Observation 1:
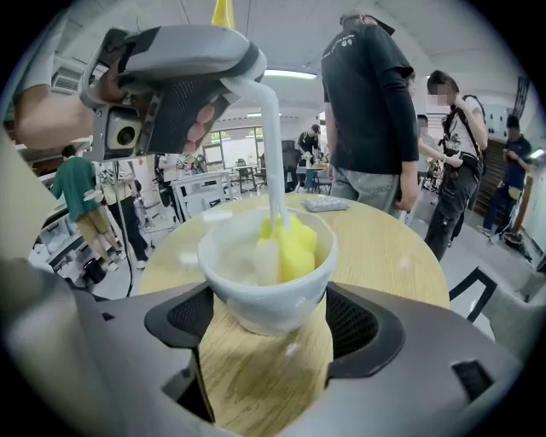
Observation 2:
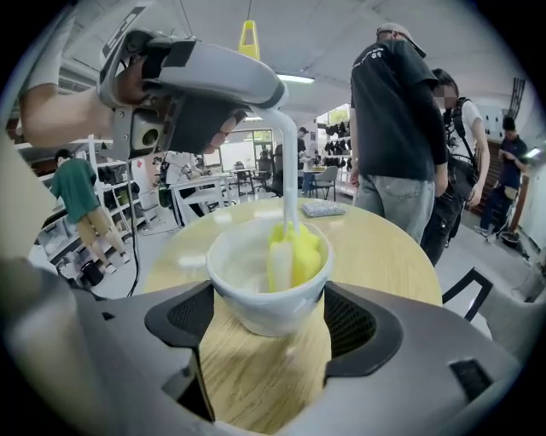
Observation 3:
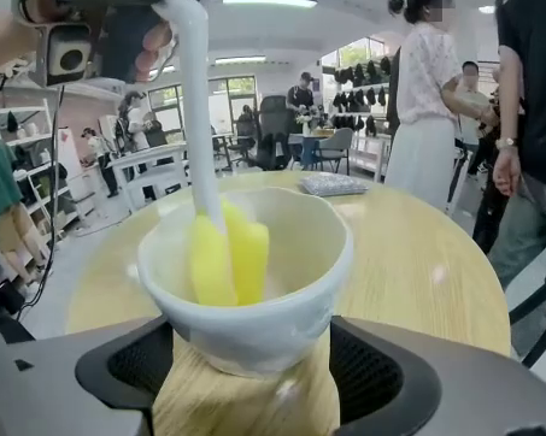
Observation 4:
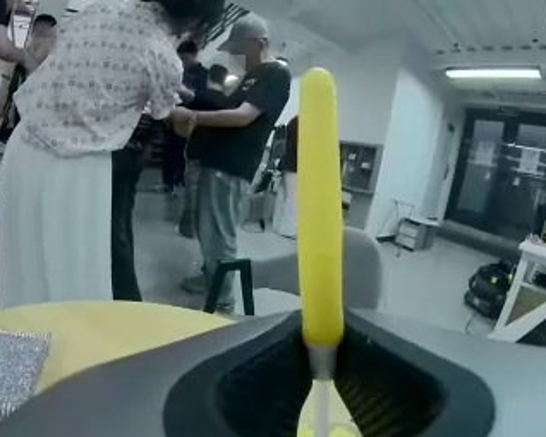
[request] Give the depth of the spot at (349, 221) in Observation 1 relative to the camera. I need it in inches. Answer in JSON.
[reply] {"estimate_in": 11.0}
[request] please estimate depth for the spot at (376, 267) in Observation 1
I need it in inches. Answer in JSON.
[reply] {"estimate_in": 5.9}
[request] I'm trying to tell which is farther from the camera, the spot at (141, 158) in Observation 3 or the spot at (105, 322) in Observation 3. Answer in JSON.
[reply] {"estimate": "spot at (141, 158) in Observation 3"}
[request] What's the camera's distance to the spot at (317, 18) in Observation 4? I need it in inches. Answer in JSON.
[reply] {"estimate_in": 110.9}
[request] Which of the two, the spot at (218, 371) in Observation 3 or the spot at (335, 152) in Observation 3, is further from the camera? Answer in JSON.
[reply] {"estimate": "spot at (335, 152) in Observation 3"}
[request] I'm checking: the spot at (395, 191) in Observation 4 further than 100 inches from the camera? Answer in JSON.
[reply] {"estimate": true}
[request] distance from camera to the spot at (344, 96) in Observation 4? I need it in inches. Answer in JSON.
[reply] {"estimate_in": 136.7}
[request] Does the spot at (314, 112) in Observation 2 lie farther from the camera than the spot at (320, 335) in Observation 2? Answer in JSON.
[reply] {"estimate": true}
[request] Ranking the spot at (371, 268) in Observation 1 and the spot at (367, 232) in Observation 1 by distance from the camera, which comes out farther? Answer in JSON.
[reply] {"estimate": "spot at (367, 232) in Observation 1"}
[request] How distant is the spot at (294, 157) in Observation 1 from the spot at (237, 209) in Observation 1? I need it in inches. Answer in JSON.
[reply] {"estimate_in": 74.8}
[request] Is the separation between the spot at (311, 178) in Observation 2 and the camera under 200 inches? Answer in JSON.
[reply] {"estimate": true}
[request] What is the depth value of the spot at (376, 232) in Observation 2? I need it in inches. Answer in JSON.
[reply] {"estimate_in": 9.8}
